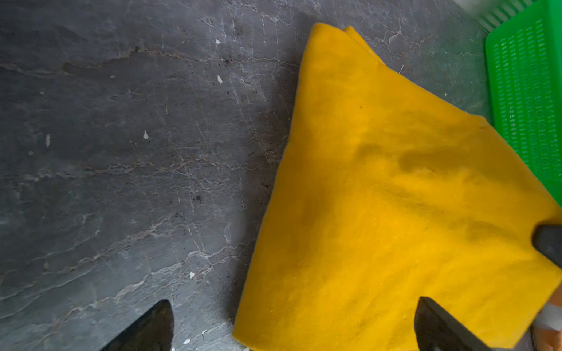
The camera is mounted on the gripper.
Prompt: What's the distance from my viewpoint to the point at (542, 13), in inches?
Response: roughly 14.1 inches

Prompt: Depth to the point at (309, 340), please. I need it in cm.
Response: roughly 14.3 centimeters

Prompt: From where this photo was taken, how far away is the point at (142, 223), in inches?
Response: roughly 5.3 inches

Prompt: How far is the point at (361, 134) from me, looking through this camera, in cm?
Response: roughly 17.2 centimeters

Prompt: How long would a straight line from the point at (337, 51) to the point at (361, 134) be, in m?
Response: roughly 0.061 meters

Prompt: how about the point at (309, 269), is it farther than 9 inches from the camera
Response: no

